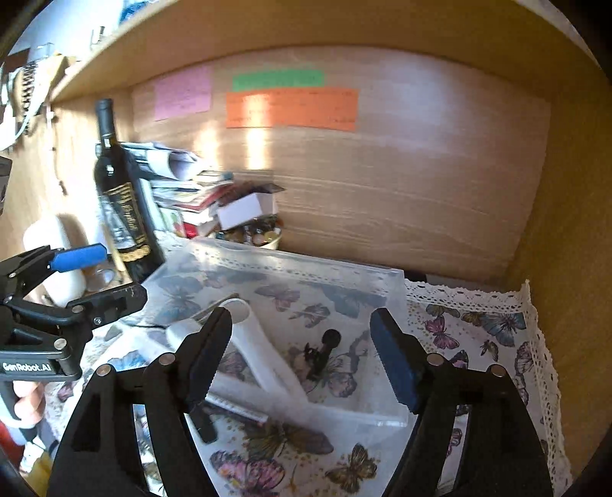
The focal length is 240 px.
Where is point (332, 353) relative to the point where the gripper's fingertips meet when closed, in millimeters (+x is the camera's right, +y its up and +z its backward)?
(33, -69, -104)

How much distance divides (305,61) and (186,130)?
0.244 metres

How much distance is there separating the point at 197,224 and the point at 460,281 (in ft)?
1.366

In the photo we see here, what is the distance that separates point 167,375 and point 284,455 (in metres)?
0.153

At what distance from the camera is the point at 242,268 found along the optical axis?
332mm

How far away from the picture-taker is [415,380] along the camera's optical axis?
0.064 m

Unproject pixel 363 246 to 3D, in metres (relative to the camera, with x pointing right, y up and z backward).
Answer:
(0.104, 0.013, -0.379)

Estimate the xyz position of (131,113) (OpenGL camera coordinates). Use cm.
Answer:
(-37.3, 30.9, -35.1)

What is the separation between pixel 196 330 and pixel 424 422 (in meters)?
0.216

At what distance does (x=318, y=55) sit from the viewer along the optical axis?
238mm

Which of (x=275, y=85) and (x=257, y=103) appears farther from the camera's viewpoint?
(x=257, y=103)

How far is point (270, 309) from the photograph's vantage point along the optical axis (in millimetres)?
285

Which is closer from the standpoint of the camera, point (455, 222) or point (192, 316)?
point (192, 316)

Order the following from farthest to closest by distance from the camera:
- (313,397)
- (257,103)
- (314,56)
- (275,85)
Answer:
(257,103) → (275,85) → (314,56) → (313,397)

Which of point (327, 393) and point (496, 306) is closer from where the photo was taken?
point (327, 393)

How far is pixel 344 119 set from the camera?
0.284m

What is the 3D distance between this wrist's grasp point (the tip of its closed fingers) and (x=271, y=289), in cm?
19.0

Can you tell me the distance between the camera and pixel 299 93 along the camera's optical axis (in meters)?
0.279

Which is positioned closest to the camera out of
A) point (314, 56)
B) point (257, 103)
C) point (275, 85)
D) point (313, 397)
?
point (313, 397)

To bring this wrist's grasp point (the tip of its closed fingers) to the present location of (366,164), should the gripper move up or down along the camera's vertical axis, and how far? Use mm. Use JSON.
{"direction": "up", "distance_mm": 163}

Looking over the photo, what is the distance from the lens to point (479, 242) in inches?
11.93

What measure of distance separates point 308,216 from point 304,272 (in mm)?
98

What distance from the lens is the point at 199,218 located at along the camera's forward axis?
31.7 cm

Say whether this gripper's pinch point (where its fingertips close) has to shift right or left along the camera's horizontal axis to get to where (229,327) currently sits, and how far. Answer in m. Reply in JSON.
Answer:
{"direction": "left", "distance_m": 0.035}

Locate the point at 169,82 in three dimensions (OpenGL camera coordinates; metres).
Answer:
(-0.243, 0.319, -0.302)

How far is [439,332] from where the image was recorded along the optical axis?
0.245m

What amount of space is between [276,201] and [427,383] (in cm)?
35.3
